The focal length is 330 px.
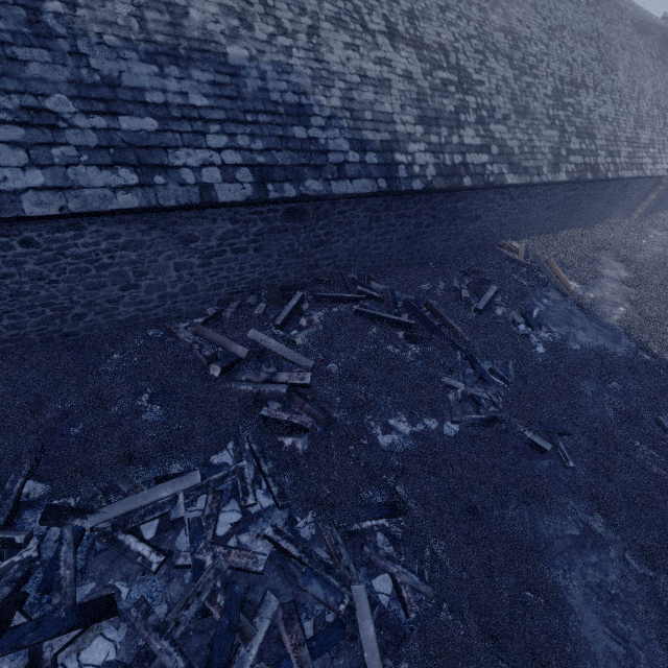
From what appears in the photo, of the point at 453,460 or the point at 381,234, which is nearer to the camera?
the point at 453,460

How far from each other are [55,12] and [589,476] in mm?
11953

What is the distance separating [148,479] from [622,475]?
27.9 feet

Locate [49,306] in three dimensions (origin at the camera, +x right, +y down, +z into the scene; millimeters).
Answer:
(-4857, -472, 5703)

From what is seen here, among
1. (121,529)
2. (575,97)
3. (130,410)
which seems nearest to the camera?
(121,529)

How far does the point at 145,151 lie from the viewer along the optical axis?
538 centimetres

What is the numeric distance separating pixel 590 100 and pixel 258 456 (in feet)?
62.3

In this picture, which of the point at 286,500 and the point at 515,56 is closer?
the point at 286,500

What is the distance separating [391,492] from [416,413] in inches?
71.2

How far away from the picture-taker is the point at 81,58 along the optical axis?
198 inches

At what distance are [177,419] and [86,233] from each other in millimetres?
3297

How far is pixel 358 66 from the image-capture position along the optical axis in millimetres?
7742

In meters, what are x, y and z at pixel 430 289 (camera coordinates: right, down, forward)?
(2.86, -1.31, 9.89)

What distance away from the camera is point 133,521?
452cm

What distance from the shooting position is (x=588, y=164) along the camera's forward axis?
44.3 feet

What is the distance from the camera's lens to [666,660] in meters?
4.62

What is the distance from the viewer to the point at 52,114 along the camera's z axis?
4797mm

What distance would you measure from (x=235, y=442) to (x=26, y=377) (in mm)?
3610

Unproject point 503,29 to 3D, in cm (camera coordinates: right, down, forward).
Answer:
(580, -1040, 1141)

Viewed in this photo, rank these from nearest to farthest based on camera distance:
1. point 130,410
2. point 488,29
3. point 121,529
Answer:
point 121,529
point 130,410
point 488,29

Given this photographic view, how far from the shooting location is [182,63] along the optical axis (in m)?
5.75

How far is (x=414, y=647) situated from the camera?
4137mm

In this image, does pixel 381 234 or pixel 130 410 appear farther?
pixel 381 234
